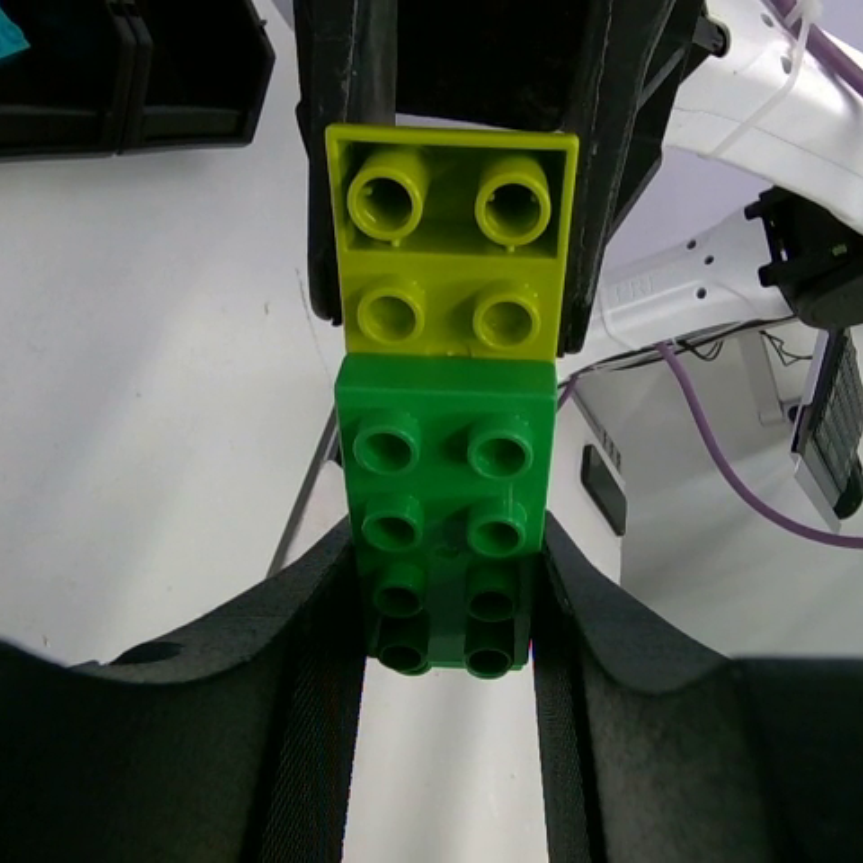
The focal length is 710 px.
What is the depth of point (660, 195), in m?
0.75
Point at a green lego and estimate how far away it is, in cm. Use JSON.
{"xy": [455, 506], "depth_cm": 11.1}
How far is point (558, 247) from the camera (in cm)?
9.8
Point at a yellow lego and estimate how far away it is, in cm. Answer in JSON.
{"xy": [453, 234], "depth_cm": 10.1}
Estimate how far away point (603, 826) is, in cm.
6.8
